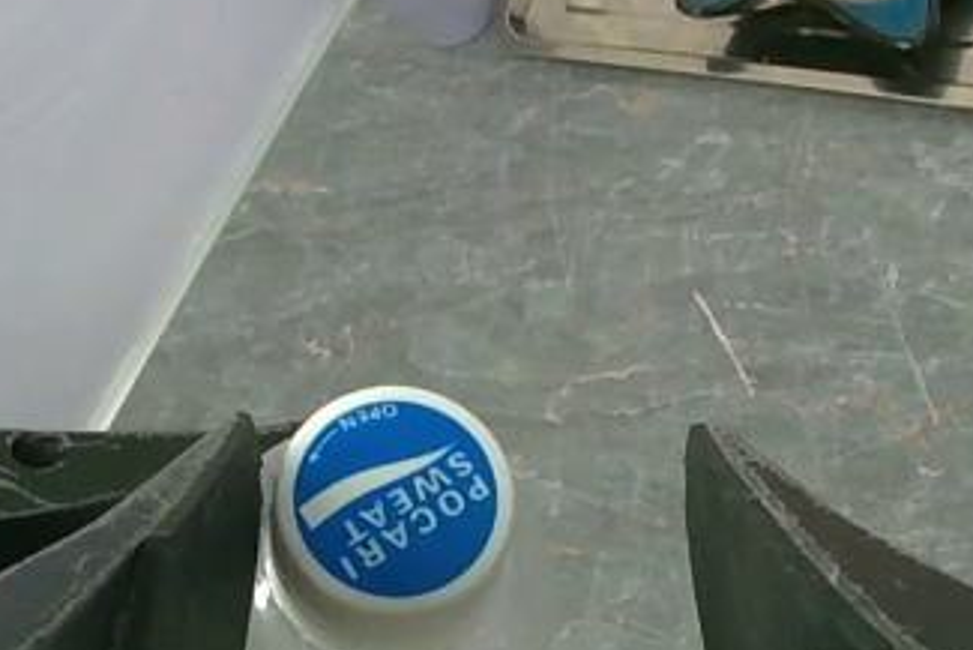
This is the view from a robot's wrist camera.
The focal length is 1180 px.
The distance from the fingertips to the cap is 1.4 cm.
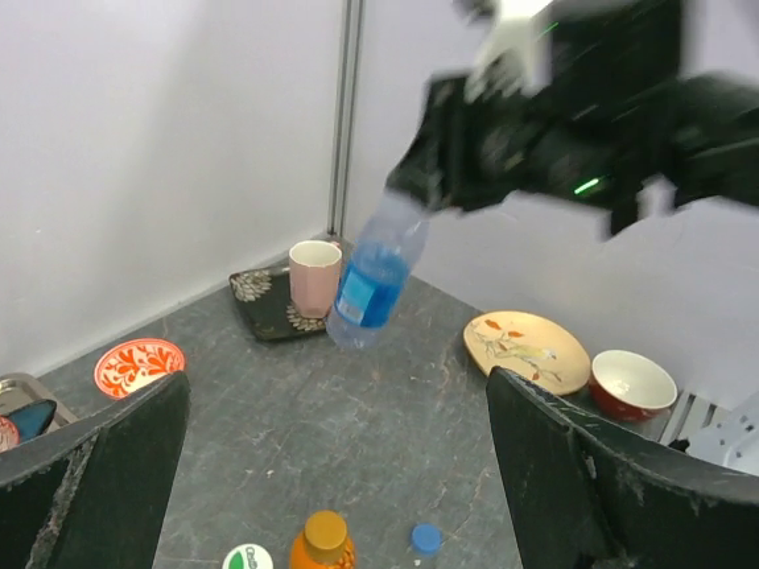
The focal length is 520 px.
The distance from the fingertips to the orange bottle is 35.3 cm.
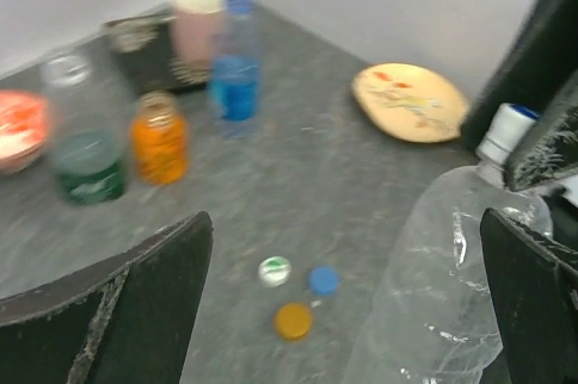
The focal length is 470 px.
The distance from the fingertips to the orange bottle is 45.0 cm.
